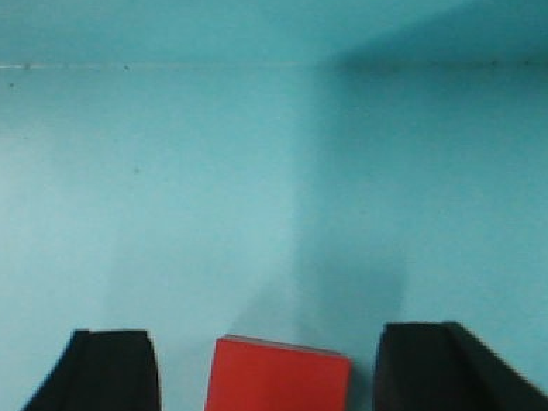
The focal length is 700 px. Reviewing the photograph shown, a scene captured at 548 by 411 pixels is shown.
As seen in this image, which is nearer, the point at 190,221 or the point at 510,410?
the point at 510,410

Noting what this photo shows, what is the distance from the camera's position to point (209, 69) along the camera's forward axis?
0.205 metres

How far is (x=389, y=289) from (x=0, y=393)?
0.374 feet

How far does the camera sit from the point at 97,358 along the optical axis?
0.100 m

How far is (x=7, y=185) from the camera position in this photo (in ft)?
0.675

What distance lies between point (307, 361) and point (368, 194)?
0.055 m

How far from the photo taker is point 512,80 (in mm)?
197

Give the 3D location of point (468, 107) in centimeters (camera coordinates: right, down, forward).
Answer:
(5.5, -2.8, 19.8)

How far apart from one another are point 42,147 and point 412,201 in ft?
0.358

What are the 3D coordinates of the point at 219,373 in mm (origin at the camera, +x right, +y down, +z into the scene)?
(-13, 39, 164)

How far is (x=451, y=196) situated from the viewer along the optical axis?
19.5cm

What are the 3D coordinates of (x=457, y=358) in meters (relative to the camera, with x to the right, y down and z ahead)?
(0.025, 0.021, 0.098)

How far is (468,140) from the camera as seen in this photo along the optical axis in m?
0.197

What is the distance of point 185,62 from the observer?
20.5cm

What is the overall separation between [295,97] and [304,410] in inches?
3.48

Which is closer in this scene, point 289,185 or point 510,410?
point 510,410

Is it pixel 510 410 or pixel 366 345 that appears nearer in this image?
pixel 510 410

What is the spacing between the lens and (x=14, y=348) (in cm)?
20.1

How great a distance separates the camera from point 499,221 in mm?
193

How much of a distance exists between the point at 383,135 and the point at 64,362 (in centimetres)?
12.4

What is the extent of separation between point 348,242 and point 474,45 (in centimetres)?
6.4
